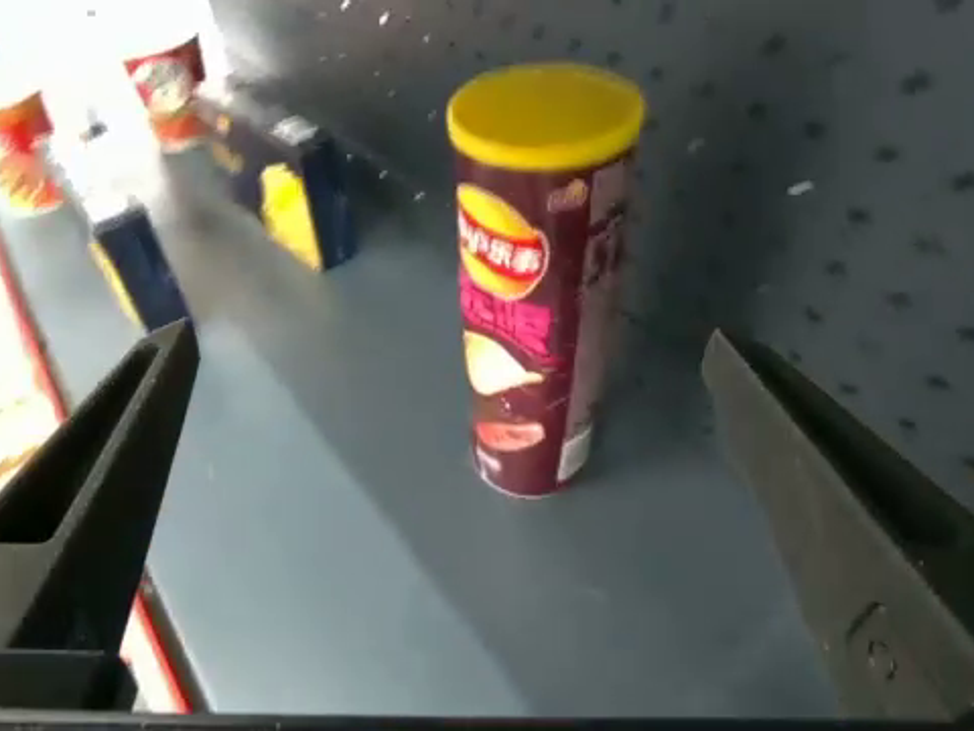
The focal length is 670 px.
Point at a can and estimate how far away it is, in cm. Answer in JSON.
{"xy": [544, 118], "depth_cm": 23.2}
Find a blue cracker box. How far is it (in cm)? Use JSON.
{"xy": [274, 153], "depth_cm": 47.6}
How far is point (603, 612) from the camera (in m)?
0.324
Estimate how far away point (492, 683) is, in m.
0.306
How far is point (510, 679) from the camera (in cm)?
30.7
